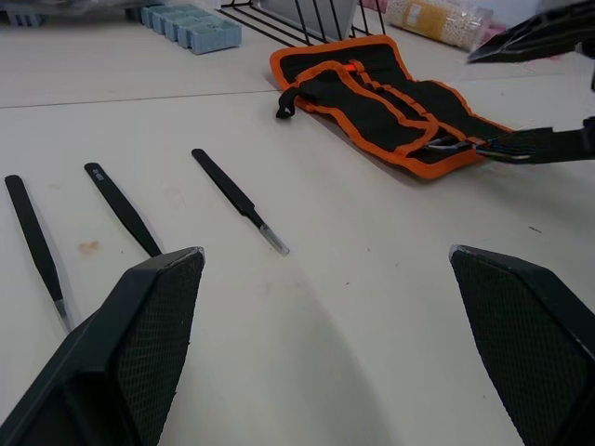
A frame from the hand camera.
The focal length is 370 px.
Operator: What margin of depth does the spot at pixel (278, 111) have over the spot at pixel (344, 330)? Round it.
Robot: 14 centimeters
Operator: Where along the depth axis is the spot at pixel (134, 29), counting from the camera? Round it.
Robot: 43 centimeters
Operator: Which is farther out, the spot at pixel (525, 150) or the spot at pixel (40, 182)?
Robot: The spot at pixel (525, 150)
Operator: Distance of the spot at pixel (507, 42) from the lens? Round it.
Robot: 21 centimeters
Operator: Checking: how far is the spot at pixel (40, 182) from the spot at pixel (134, 29)? Round it.
Robot: 31 centimeters
Operator: What's the length of the vector from the spot at pixel (390, 423) to the spot at pixel (525, 150)? Round it.
Robot: 21 centimeters
